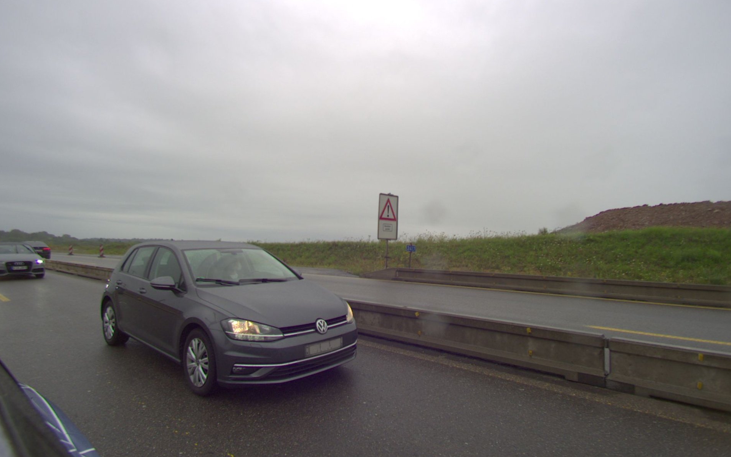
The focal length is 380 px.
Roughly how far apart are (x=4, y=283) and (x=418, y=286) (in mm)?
14633

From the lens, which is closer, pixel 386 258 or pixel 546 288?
pixel 546 288

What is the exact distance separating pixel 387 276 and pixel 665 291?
837cm

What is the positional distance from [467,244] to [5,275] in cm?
2182

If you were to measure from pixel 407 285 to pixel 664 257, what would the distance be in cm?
1055

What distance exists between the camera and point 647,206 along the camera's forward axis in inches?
1107

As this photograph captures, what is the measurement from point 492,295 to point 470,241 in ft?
45.3

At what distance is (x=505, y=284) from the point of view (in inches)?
467

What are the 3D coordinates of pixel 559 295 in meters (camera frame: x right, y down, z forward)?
(5.31, 1.78, 10.58)

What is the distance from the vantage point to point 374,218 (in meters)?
17.1

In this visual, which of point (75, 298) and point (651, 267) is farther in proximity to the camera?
point (651, 267)

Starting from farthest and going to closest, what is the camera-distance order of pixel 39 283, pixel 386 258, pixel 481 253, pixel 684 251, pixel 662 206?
pixel 662 206, pixel 386 258, pixel 481 253, pixel 684 251, pixel 39 283

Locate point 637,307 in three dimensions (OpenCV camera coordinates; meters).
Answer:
(6.63, 1.85, 9.43)

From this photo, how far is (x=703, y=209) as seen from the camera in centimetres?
2507

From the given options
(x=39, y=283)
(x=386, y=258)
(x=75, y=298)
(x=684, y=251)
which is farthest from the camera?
(x=386, y=258)

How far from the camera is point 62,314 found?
7723 millimetres

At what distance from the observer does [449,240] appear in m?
25.5

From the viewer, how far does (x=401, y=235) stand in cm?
1748

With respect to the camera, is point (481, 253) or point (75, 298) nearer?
point (75, 298)

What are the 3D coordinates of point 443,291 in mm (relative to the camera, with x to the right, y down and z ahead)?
(2317, 1803, 11390)

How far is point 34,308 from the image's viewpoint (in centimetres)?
829

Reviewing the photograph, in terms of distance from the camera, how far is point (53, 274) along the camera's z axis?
701 inches

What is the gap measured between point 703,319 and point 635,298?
1299mm
